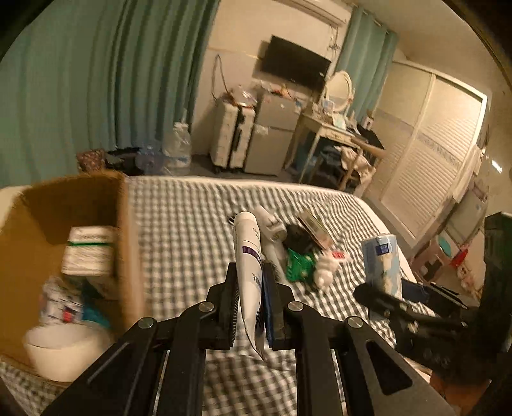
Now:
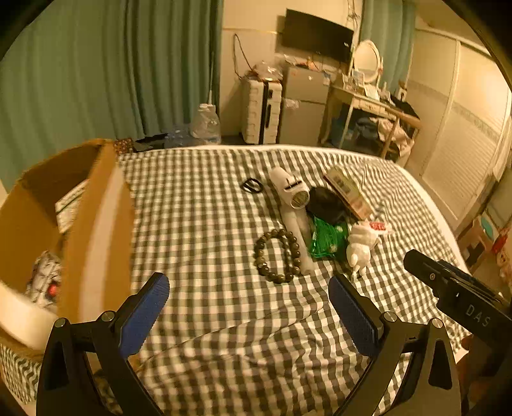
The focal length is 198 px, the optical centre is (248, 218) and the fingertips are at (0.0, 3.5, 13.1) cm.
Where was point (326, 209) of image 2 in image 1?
[298, 242]
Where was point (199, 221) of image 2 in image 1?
[195, 251]
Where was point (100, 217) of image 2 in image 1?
[131, 254]
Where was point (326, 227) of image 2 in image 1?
[298, 256]
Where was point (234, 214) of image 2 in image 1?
[224, 246]
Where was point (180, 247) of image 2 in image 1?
[182, 273]
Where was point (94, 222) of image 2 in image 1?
[129, 260]
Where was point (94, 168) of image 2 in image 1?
[121, 206]
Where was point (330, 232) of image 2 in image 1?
[301, 261]
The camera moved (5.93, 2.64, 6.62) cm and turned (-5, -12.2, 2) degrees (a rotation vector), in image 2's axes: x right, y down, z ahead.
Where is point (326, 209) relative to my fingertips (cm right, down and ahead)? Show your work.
Same point in image 1: (298, 242)
Lens distortion: too large to triangulate
Depth ≈ 30.4 cm
Right of the camera ≈ 12.8 cm
Down from the camera ≈ -1.4 cm
Offset = (right, down, depth) − fingertips = (12.8, -1.4, 30.4) − (0.0, 3.5, 13.1) = (12.8, -4.9, 17.3) cm
Between the fingers? no
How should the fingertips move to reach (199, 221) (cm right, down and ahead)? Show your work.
Same point in image 1: (195, 251)
Lens distortion: small
With the camera's turn undone = (195, 251) rotated by (5, 12.2, -2) degrees = (240, 234)
Shift in x = 240 − 199 = 41 px
Pixels from centre = 240 − 248 = -8 px
Depth = (focal length × move right − pixels from centre × move ahead) / shift = (198 × 5.93 − (-8) × 6.62) / 41 = (1174.14 − (-52.96)) / 41 = 1227.1 / 41 = 29.9 cm
Right of the camera ≈ -7.6 cm
Down from the camera ≈ 0.5 cm
Offset = (right, down, depth) − fingertips = (-7.6, 0.5, 29.9) − (0.0, 3.5, 13.1) = (-7.6, -3.0, 16.8) cm
Between the fingers? no
